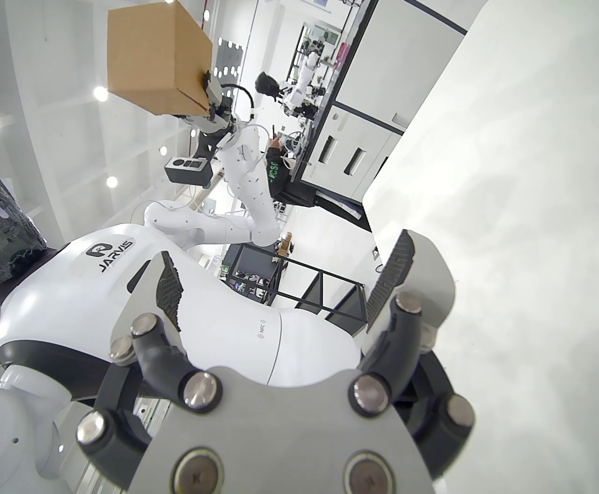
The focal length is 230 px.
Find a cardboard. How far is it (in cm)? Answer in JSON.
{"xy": [159, 50], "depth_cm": 20.3}
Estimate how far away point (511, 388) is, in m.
0.21
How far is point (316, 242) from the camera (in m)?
4.12
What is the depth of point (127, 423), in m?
0.06
